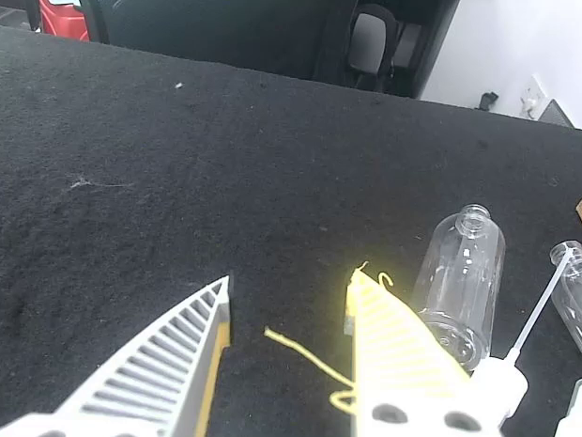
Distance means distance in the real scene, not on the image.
Query: Please estimate how far the spot at (220, 168) lies from the spot at (528, 67).
Result: 148.8 centimeters
Query: What is the distance between the camera and the spot at (528, 67)?
Result: 144.5 centimeters
Query: So how far away from us is the spot at (113, 27) in this picture?
Result: 67.5 centimeters
